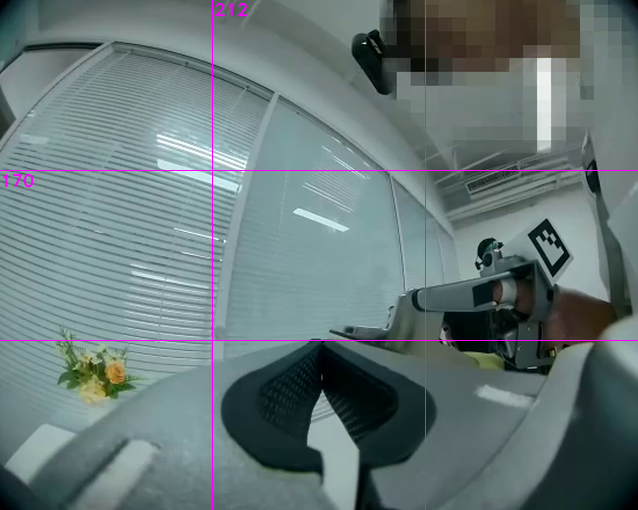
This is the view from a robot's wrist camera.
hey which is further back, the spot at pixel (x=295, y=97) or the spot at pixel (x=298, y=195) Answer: The spot at pixel (x=295, y=97) is further.
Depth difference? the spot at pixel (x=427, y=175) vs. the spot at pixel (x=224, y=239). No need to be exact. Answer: 1862 mm.
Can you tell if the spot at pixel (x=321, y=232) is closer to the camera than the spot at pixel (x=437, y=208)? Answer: Yes
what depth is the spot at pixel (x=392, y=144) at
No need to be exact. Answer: Roughly 1714 mm.
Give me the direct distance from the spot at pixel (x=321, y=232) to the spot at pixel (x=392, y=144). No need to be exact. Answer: 1700 mm
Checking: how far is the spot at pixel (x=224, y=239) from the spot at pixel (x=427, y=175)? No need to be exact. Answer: I'd say 3000 mm.
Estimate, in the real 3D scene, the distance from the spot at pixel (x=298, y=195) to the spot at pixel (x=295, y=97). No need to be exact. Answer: ~747 mm
